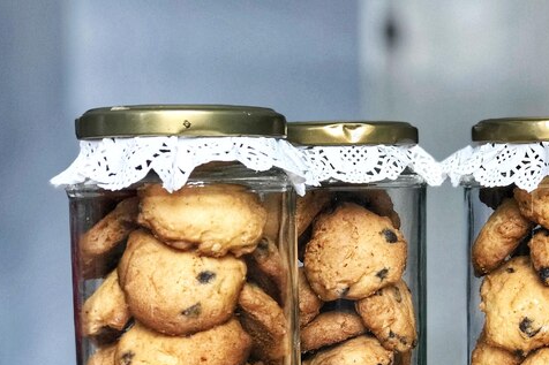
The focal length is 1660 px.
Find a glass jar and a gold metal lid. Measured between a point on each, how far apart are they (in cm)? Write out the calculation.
Glass jar: at (185, 306), depth ≈ 63.4 cm
Gold metal lid: at (179, 121), depth ≈ 62.8 cm
Difference in the image plane ≈ 7.0 cm
Depth difference = 63.4 - 62.8 = 0.6 cm
Straight-line distance = √(difference in the image plane² + depth difference²) = √(7.0² + 0.6²) = 7.0 cm
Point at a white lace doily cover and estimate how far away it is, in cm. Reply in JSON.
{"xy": [171, 159], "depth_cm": 62.5}
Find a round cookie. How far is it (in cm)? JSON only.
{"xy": [180, 364], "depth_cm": 63.6}
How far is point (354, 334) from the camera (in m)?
0.77
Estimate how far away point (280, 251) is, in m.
0.68
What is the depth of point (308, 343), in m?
0.76
